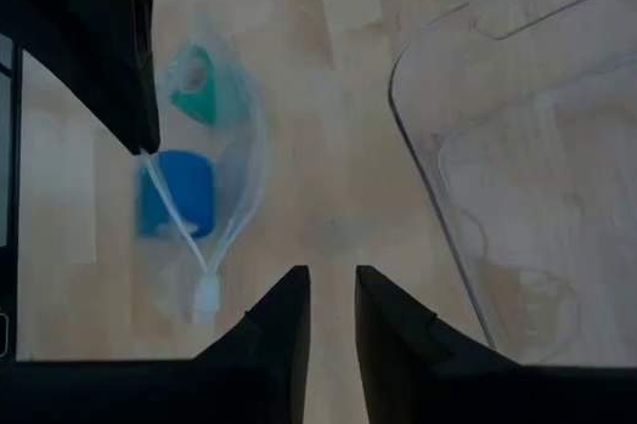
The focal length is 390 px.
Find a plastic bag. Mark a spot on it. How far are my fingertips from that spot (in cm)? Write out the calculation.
Where the fingertips would meet: pixel (325, 280), depth: about 10.9 cm
Plastic bag: pixel (204, 108), depth: about 32.4 cm
Ahead = object depth - fingertip depth = 32.4 - 10.9 = 21.5 cm
Right of the fingertips: about -7.9 cm
Down from the fingertips: about -10.5 cm
Distance = sqrt(ahead^2 + right^2 + down^2) = sqrt(21.5^2 + (-7.9)^2 + (-10.5)^2) = 25.2 cm
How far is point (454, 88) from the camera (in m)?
0.26
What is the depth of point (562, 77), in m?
0.24
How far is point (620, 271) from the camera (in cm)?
21.1
